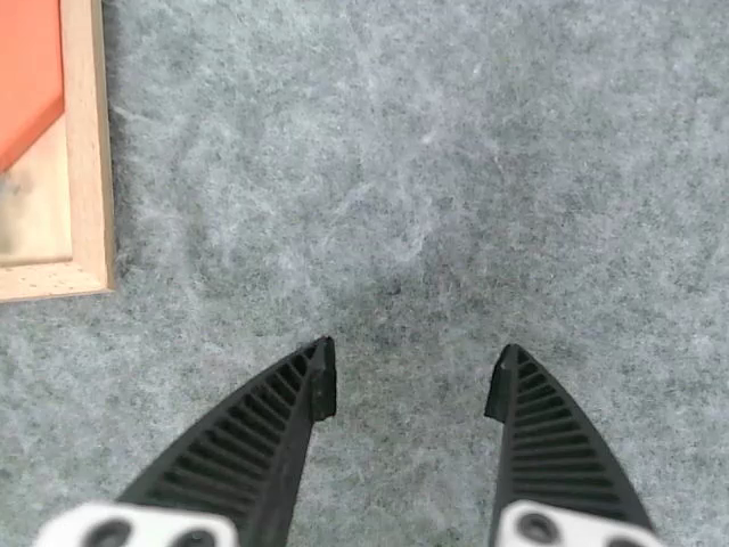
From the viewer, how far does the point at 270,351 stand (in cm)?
16.5

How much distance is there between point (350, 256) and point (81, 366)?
0.090 m

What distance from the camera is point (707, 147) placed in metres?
0.191

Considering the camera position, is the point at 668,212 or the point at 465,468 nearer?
the point at 465,468

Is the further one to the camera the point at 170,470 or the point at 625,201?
the point at 625,201

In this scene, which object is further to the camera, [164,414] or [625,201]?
[625,201]

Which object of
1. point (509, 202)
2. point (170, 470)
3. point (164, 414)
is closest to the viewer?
point (170, 470)

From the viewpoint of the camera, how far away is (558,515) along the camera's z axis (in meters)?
0.072

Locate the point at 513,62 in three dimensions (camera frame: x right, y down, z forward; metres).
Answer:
(0.055, -0.074, 0.187)

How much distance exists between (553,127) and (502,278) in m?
0.058

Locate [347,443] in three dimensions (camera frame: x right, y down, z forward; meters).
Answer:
(-0.003, 0.056, 0.164)

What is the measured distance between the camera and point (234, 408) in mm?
103

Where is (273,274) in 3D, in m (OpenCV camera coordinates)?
(-0.028, 0.002, 0.168)

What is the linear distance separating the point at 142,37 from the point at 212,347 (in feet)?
0.348

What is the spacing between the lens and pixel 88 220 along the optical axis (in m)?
0.158

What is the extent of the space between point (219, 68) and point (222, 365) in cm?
9.9

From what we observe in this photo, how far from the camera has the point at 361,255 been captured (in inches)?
6.77

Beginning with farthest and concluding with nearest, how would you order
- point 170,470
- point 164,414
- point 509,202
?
point 509,202, point 164,414, point 170,470

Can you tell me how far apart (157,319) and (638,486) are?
0.168 meters

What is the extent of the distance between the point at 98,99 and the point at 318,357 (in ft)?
0.365

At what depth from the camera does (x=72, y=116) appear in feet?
0.529

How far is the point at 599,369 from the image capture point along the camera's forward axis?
17.8cm

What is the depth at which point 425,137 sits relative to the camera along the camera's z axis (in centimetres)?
17.9
